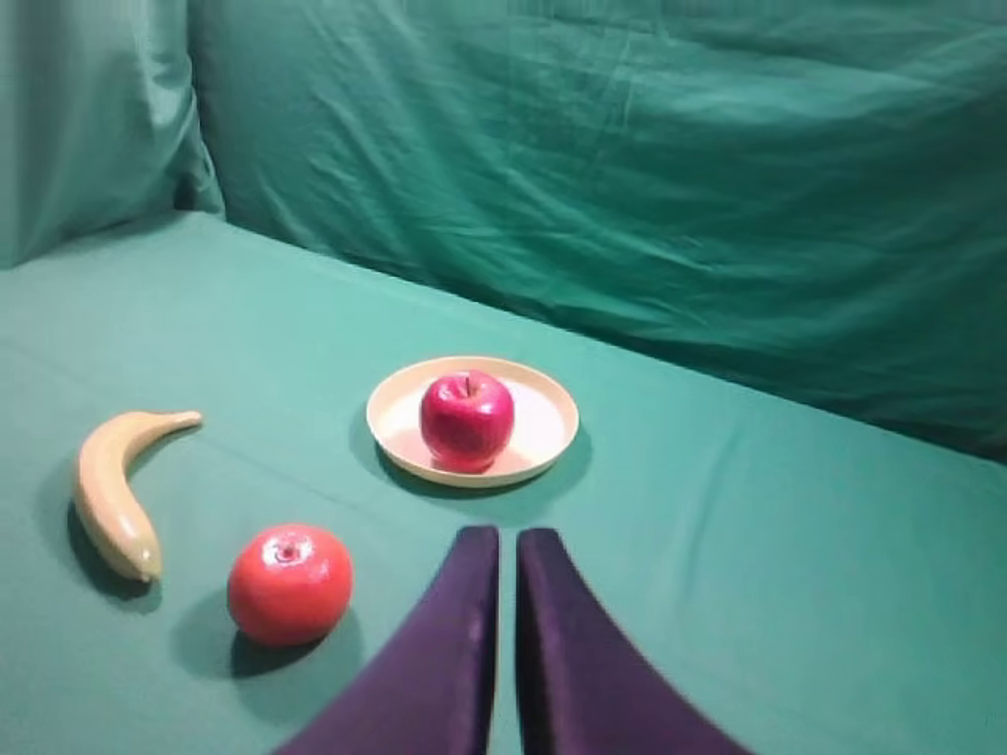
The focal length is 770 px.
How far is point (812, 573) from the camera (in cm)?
57.4
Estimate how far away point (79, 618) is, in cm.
50.2
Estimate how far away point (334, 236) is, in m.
1.042
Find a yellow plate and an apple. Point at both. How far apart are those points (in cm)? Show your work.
Yellow plate: at (542, 438), depth ≈ 68.6 cm
Apple: at (468, 416), depth ≈ 60.2 cm
Gap in the image plane ≈ 6.7 cm
Depth gap = 68.6 − 60.2 = 8.4 cm
Straight-line distance = √(gap in the image plane² + depth gap²) = √(6.7² + 8.4²) = 10.7 cm
